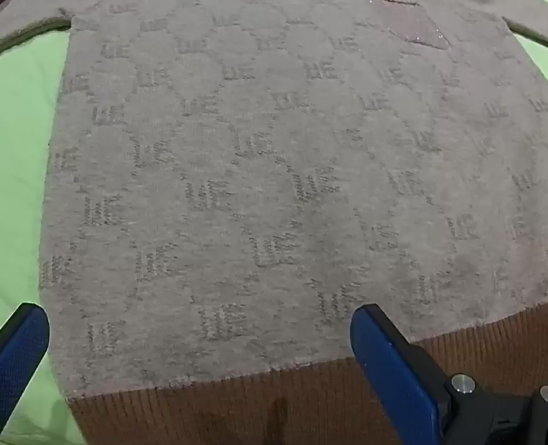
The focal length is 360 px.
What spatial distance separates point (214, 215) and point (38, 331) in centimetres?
13.0

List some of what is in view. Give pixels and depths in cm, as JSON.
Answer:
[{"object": "brown ribbed hem", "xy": [265, 422], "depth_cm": 16.8}, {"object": "beige knit sweater", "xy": [295, 135], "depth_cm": 23.5}]

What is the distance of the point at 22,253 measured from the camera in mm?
188

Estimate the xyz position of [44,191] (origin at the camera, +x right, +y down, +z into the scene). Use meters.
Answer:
(-0.150, -0.020, 0.207)

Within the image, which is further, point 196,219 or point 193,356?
point 196,219

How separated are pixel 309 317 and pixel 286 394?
0.042 metres

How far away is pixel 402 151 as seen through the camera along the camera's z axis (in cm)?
23.2

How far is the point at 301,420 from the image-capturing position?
0.171m

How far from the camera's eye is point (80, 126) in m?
0.230

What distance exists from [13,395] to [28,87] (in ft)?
0.911

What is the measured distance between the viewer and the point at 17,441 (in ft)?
0.465

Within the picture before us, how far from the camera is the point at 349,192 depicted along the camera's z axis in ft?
0.706

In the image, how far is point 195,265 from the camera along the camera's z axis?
0.197 m

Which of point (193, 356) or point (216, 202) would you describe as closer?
point (193, 356)

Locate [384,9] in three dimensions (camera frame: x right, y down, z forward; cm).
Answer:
(12.4, -21.2, 31.9)

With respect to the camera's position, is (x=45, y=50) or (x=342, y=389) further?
(x=45, y=50)

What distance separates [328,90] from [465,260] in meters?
0.153

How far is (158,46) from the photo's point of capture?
264 mm
